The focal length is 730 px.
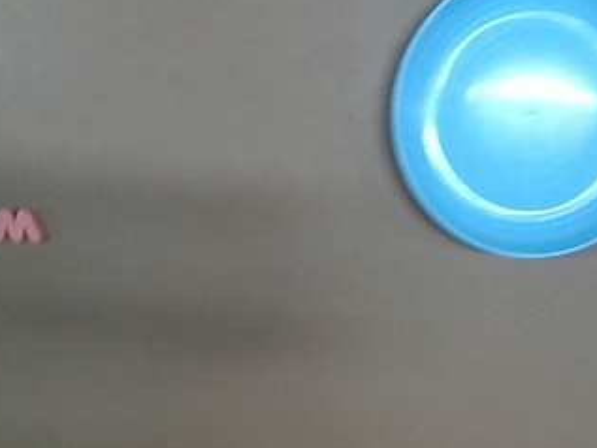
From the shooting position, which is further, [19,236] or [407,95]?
[19,236]

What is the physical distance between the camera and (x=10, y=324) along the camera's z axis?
577 millimetres

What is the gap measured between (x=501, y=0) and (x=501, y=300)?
0.211m

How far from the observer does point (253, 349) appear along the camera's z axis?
21.96 inches

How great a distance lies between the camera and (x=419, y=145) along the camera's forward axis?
0.511 m

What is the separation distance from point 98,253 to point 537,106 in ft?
1.107

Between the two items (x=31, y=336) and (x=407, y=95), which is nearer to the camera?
(x=407, y=95)

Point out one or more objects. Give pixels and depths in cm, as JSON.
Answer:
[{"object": "blue plate", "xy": [537, 108], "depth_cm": 50.7}]

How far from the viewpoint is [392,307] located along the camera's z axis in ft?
1.776

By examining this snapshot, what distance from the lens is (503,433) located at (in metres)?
0.544

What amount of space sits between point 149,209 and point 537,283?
0.292m

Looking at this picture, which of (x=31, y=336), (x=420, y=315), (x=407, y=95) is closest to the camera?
(x=407, y=95)

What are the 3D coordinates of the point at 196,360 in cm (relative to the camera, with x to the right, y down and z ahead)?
(-7.8, 10.6, 56.4)

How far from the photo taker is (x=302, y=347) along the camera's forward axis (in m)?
0.553

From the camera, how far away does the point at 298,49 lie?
0.526 metres

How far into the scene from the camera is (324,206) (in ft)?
1.764

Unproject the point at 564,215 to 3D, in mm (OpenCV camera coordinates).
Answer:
(190, -6, 510)

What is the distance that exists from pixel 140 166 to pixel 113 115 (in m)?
0.040
